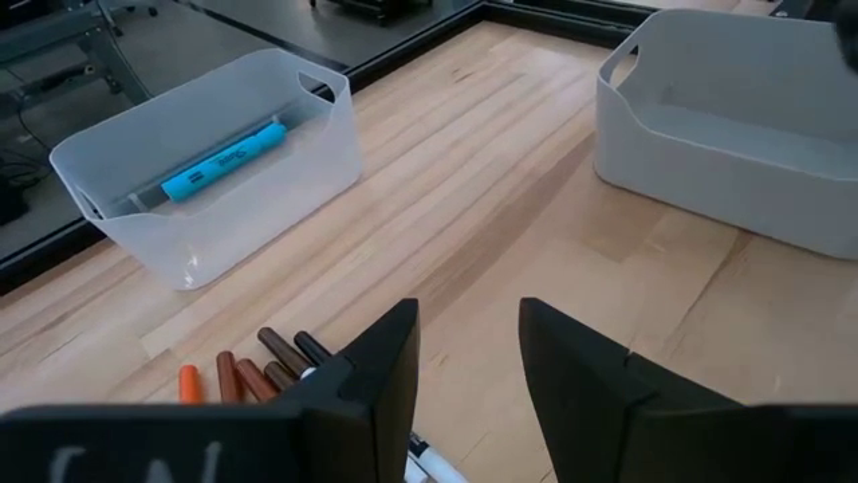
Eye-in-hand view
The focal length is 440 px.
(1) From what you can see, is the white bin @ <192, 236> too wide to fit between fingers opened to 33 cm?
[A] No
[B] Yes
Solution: A
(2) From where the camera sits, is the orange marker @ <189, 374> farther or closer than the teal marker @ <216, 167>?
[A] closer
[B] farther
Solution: A
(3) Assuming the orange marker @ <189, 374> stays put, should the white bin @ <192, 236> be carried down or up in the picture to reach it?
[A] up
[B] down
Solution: B
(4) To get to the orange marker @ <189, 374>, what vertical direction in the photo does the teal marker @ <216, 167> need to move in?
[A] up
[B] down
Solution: B
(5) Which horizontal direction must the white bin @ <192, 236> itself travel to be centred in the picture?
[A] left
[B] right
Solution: B
